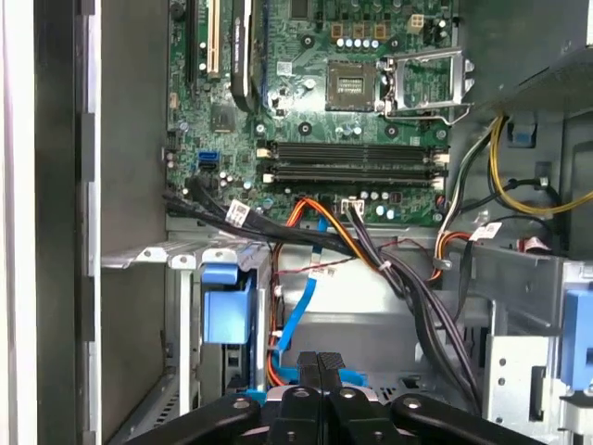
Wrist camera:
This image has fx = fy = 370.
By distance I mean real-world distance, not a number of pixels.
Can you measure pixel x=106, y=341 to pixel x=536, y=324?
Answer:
0.247 metres.
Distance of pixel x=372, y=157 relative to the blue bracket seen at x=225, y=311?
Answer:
0.193 metres.
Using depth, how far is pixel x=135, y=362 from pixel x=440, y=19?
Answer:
0.373 metres.
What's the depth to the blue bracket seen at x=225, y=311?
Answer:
0.185 metres.
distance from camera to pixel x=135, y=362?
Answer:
0.265 metres.
